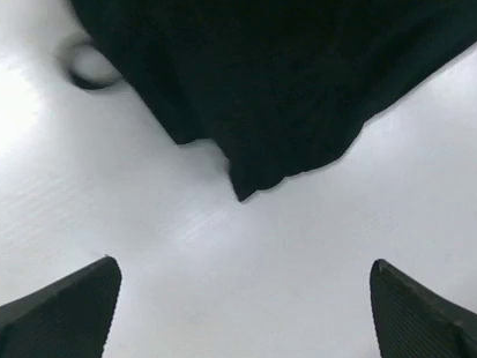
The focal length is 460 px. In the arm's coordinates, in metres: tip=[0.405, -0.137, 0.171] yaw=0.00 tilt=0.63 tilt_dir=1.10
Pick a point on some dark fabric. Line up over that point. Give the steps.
Dark fabric: at (261, 44)
Where the gripper would land: (176, 167)
Offset right in the picture ≈ 0.041 m
Offset up in the picture ≈ 0.072 m
Picture right, in the arm's axes = (cos(yaw), sin(yaw)) = (cos(0.00), sin(0.00)) = (1.000, 0.000)
Picture up, in the arm's axes = (-sin(yaw), cos(yaw)) = (0.000, 1.000)
Move = offset right × picture right + offset up × picture up = 0.041 × (1.000, 0.000) + 0.072 × (0.000, 1.000) = (0.041, 0.072) m
Target = tip + move = (0.405, -0.137) + (0.041, 0.072) = (0.446, -0.065) m
Distance to move = √(0.041² + 0.072²) = 0.083 m
Lined up before moving (within 0.02 m)? 0.083 ≥ 0.02, so no
